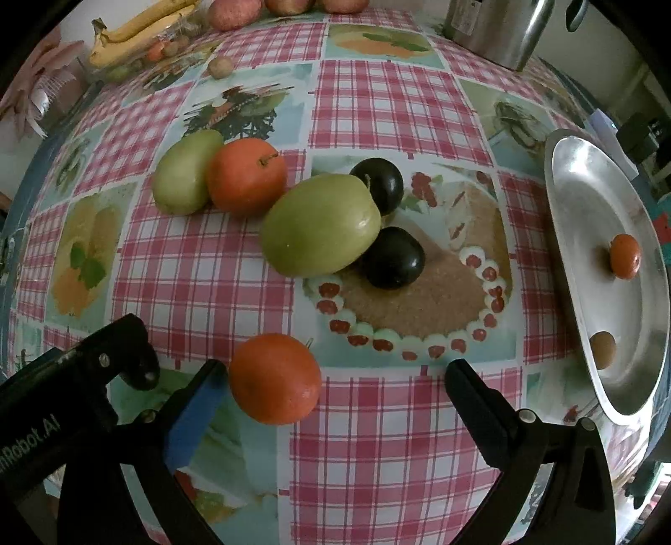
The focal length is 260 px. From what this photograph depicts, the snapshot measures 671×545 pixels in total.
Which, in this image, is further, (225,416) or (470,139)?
(470,139)

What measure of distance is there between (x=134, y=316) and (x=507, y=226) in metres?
0.214

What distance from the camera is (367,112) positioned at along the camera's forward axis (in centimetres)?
14.6

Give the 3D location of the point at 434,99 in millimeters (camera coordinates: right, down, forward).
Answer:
(78, -148, 150)

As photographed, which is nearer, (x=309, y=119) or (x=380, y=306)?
(x=380, y=306)

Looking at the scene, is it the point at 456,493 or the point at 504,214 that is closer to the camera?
the point at 456,493

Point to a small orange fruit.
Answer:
(626, 255)

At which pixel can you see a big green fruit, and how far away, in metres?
(321, 226), 0.090 metres

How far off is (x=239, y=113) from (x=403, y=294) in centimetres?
17.0

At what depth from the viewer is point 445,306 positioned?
0.118 metres

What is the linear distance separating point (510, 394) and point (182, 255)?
197 mm

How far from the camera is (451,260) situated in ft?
0.404

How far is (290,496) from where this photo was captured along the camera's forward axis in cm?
9.5

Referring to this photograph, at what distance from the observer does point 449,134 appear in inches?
5.59

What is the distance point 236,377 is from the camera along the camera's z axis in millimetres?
85

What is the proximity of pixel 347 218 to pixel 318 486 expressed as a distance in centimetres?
12.1

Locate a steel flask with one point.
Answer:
(500,30)

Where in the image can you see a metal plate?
[609,187]

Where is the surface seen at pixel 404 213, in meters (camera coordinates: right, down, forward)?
(0.037, -0.039, 0.129)

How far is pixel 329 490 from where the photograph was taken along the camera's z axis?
0.096 metres

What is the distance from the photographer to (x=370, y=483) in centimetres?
9.7
